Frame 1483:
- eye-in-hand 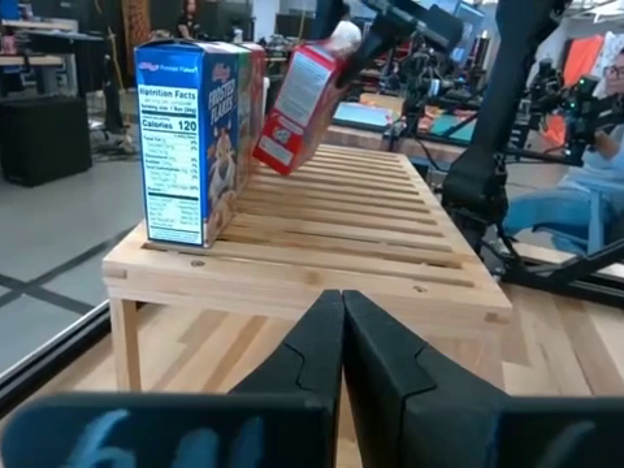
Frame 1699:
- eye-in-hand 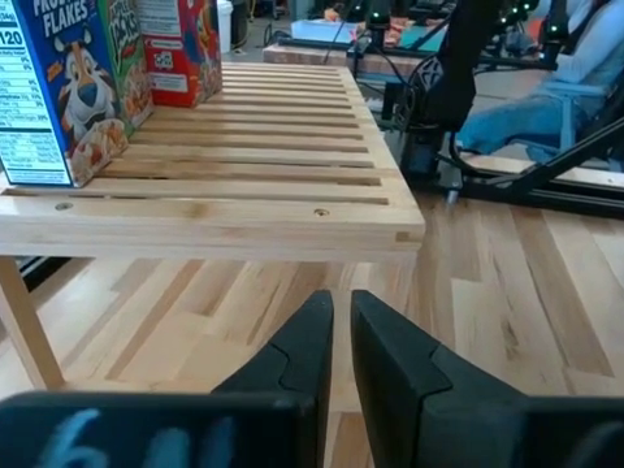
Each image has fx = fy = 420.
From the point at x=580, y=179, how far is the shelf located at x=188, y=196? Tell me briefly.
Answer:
Roughly 0.68 metres.
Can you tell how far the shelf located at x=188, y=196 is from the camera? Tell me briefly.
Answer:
It's about 0.24 metres away.
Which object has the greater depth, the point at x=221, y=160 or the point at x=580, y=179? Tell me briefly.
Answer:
The point at x=580, y=179, I'd say.
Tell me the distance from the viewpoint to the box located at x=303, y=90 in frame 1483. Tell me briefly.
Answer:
About 0.37 metres.
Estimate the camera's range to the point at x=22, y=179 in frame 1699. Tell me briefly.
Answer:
0.23 metres, roughly.
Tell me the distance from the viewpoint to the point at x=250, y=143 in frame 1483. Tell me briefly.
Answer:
0.35 metres or so.
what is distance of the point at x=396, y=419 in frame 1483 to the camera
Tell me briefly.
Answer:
Close to 0.06 metres.
